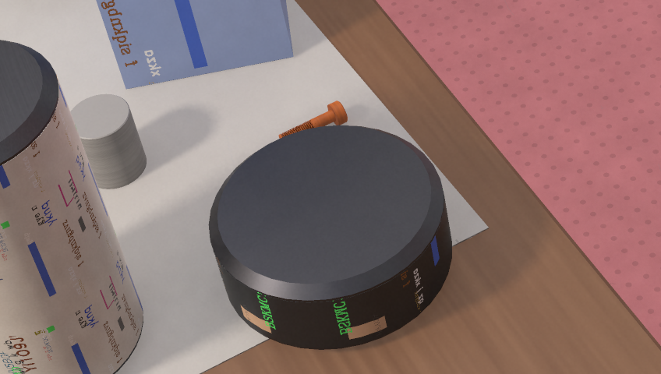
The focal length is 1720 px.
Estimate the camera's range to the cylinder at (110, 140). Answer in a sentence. Looking through the camera, the cylinder at (110, 140) is about 667mm away.
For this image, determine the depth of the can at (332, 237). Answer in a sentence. Looking through the camera, the can at (332, 237) is about 600mm away.
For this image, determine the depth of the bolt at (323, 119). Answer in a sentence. The scene depth at the bolt at (323, 119) is 684mm.
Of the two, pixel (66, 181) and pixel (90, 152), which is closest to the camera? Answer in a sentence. For pixel (66, 181) versus pixel (90, 152), closer to the camera is pixel (66, 181).
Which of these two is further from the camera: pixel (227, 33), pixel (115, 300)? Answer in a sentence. Given pixel (227, 33) and pixel (115, 300), the farther one from the lens is pixel (227, 33).
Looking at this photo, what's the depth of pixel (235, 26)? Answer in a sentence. The depth of pixel (235, 26) is 707mm.
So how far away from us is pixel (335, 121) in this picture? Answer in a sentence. The scene depth at pixel (335, 121) is 688mm.
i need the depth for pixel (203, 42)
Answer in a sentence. The distance from the camera to pixel (203, 42) comes out to 711mm.
